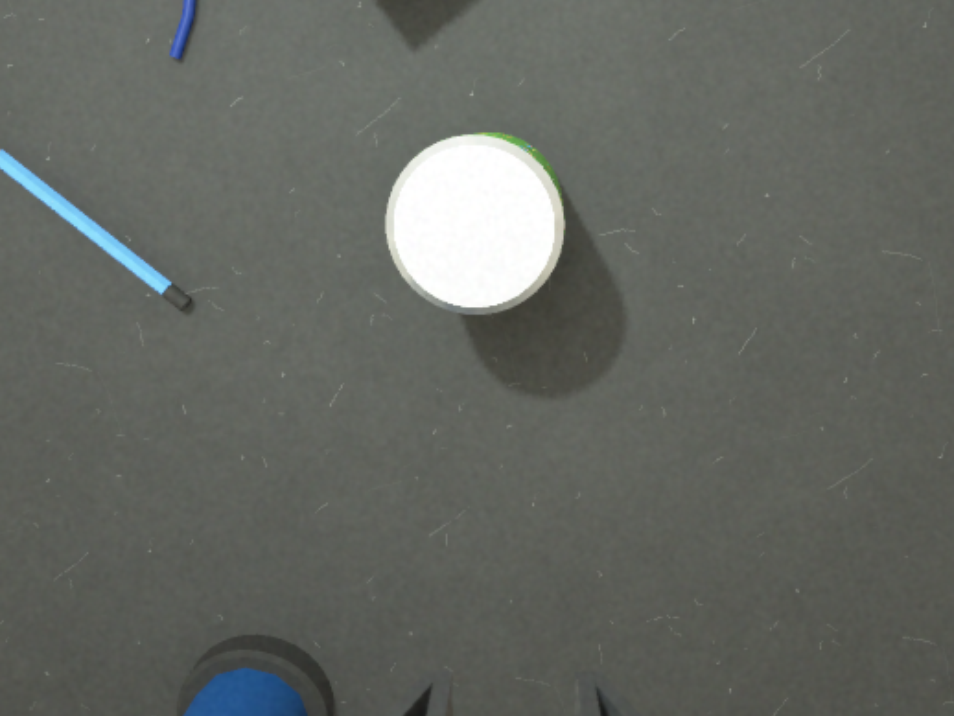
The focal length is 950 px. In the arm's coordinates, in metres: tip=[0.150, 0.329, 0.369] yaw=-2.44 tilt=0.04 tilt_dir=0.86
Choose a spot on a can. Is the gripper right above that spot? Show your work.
Can: at (476, 223)
Going straight down, the gripper lands at: (543, 282)
Gap right in the picture ≈ -0.027 m
Gap up in the picture ≈ 0.041 m
Picture right, in the arm's axes = (cos(yaw), sin(yaw)) = (cos(-2.44), sin(-2.44)) = (-0.764, -0.645)
Picture up, in the arm's axes = (-sin(yaw), cos(yaw)) = (0.645, -0.764)
Move = gap right × picture right + gap up × picture up = -0.027 × (-0.764, -0.645) + 0.041 × (0.645, -0.764) = (0.047, -0.014) m
Target = tip + move = (0.150, 0.329) + (0.047, -0.014) = (0.197, 0.315) m
Distance to move = √(0.047² + (-0.014)²) = 0.049 m
Lined up (within 0.02 m)? 0.049 ≥ 0.02, so no
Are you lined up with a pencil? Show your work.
Pencil: at (87, 227)
Going straight down, the gripper lands at: (543, 282)
Gap right in the picture ≈ -0.239 m
Gap up in the picture ≈ 0.027 m
Picture right, in the arm's axes = (cos(yaw), sin(yaw)) = (cos(-2.44), sin(-2.44)) = (-0.764, -0.645)
Picture up, in the arm's axes = (-sin(yaw), cos(yaw)) = (0.645, -0.764)
Move = gap right × picture right + gap up × picture up = -0.239 × (-0.764, -0.645) + 0.027 × (0.645, -0.764) = (0.200, 0.134) m
Target = tip + move = (0.150, 0.329) + (0.200, 0.134) = (0.350, 0.463) m
Distance to move = √(0.200² + 0.134²) = 0.241 m
Lined up (within 0.02 m)? 0.241 ≥ 0.02, so no
